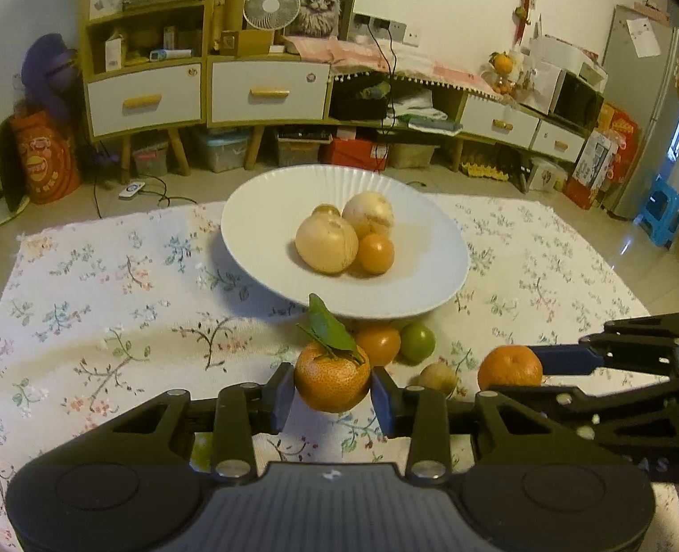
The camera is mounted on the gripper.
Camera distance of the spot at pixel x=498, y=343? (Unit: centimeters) The camera is 25.1 centimeters from the spot at pixel x=498, y=343.
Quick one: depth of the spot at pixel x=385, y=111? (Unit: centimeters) 104.1 centimeters, roughly.
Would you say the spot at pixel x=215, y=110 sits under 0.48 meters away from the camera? nope
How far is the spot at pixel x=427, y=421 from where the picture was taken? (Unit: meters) Maybe 0.081 meters.
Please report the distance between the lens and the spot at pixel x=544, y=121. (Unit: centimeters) It's about 123.5 centimeters away.
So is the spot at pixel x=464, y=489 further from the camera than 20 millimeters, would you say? yep
